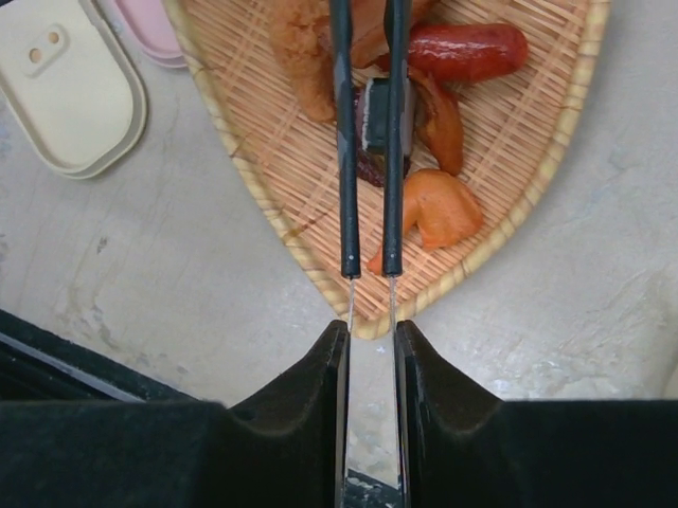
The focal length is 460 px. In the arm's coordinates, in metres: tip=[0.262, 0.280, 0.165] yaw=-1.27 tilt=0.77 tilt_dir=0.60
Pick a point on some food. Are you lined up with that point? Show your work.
Food: pixel (441, 209)
Where the gripper would land if it went straight down: (431, 288)
Error right in the picture ~ 0.006 m
Error up in the picture ~ 0.045 m
Picture right, in the arm's axes = (cos(yaw), sin(yaw)) = (cos(-1.27), sin(-1.27)) = (0.296, -0.955)
Picture up, in the arm's axes = (-sin(yaw), cos(yaw)) = (0.955, 0.296)
Move = error right * picture right + error up * picture up = 0.006 * (0.296, -0.955) + 0.045 * (0.955, 0.296) = (0.045, 0.008) m
Goal = tip + move = (0.262, 0.280) + (0.045, 0.008) = (0.307, 0.288) m
Distance to move = sqrt(0.045**2 + 0.008**2) = 0.046 m
Lined up (within 0.02 m)? 0.046 >= 0.02, so no
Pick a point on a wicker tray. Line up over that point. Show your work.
Wicker tray: pixel (521, 108)
Where the gripper would land if it went straight down: (431, 288)
Error right in the picture ~ 0.047 m
Error up in the picture ~ 0.101 m
Picture right, in the arm's axes = (cos(yaw), sin(yaw)) = (cos(-1.27), sin(-1.27)) = (0.296, -0.955)
Picture up, in the arm's axes = (-sin(yaw), cos(yaw)) = (0.955, 0.296)
Move = error right * picture right + error up * picture up = 0.047 * (0.296, -0.955) + 0.101 * (0.955, 0.296) = (0.110, -0.015) m
Goal = tip + move = (0.262, 0.280) + (0.110, -0.015) = (0.372, 0.265) m
Distance to move = sqrt(0.110**2 + (-0.015)**2) = 0.111 m
Lined up before moving (within 0.02 m)? 0.111 >= 0.02, so no
